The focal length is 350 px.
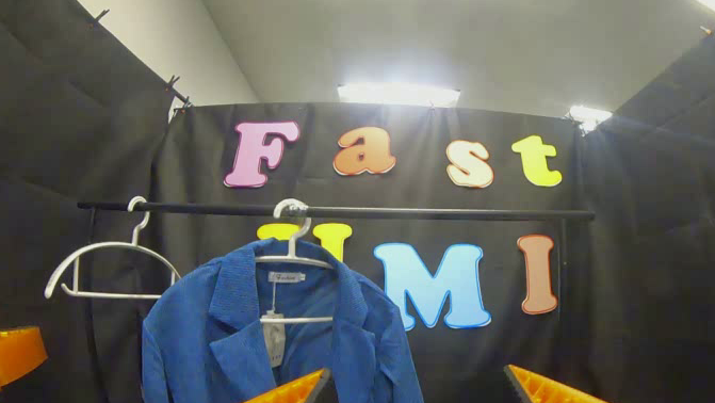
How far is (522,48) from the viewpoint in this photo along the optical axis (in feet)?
7.109

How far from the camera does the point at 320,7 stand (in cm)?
203.0

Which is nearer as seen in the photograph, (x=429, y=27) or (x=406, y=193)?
(x=406, y=193)

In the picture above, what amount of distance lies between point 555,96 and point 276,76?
2.556m

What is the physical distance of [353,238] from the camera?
1070mm

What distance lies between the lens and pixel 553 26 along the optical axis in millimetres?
1858

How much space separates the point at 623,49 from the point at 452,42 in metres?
1.415

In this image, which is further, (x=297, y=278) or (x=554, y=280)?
(x=554, y=280)

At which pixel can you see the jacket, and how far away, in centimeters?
(364, 381), 43.9 centimeters

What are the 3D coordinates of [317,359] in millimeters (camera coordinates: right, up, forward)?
(-70, -263, 456)

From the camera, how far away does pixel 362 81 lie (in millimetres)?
2867

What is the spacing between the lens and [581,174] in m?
1.113

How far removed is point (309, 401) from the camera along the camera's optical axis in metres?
0.114

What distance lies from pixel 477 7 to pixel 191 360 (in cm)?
250.5

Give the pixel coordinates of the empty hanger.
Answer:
(109,269)

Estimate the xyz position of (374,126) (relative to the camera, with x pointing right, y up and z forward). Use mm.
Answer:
(59, 326, 1279)

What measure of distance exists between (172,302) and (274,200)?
2.752ft

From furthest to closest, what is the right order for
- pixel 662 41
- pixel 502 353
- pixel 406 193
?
pixel 662 41, pixel 406 193, pixel 502 353

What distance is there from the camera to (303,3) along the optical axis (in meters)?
1.984
